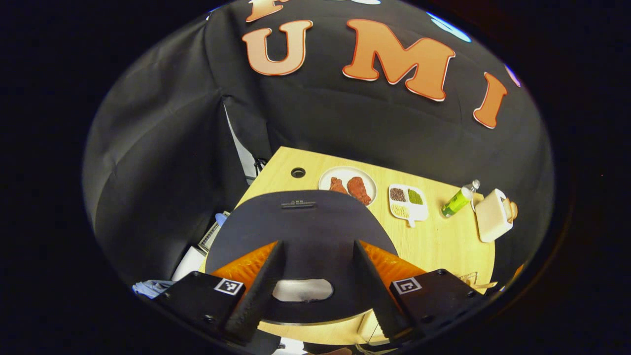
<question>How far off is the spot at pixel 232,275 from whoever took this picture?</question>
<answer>roughly 3.0 inches</answer>
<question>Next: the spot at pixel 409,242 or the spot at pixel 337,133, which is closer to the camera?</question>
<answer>the spot at pixel 409,242</answer>
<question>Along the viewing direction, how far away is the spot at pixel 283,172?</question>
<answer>roughly 22.2 inches</answer>
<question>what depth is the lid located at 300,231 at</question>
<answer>roughly 6.5 inches</answer>
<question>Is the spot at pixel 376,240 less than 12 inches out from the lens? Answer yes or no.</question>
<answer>yes</answer>
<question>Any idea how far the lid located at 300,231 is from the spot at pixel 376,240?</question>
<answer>roughly 3.4 inches</answer>
